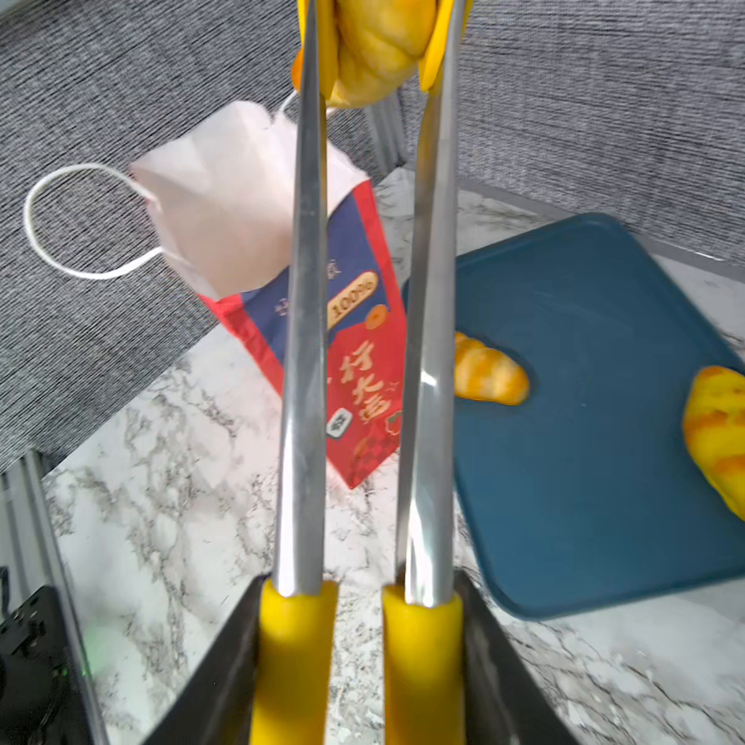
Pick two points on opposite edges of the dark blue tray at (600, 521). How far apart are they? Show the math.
Physical span ≈ 38.6 cm
Opposite edges: (596, 215), (680, 589)
Span in pixels = √((680 − 596)² + (589 − 215)²) = 383 px
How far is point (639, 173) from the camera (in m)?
0.448
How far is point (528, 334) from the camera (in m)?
0.457
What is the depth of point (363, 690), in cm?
33.0
